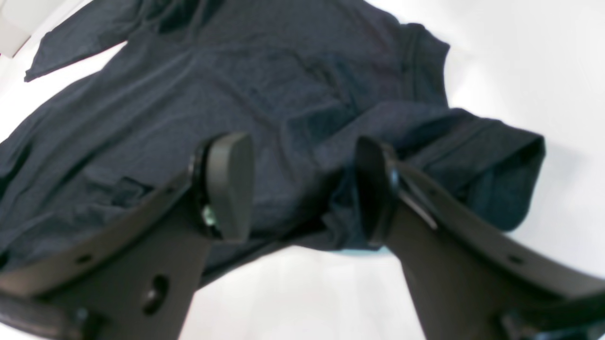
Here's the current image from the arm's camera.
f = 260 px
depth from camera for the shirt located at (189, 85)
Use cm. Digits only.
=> 23.1
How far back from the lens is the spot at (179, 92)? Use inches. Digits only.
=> 9.2
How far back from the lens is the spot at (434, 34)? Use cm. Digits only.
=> 18.0
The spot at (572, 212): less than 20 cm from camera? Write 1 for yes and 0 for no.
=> 1
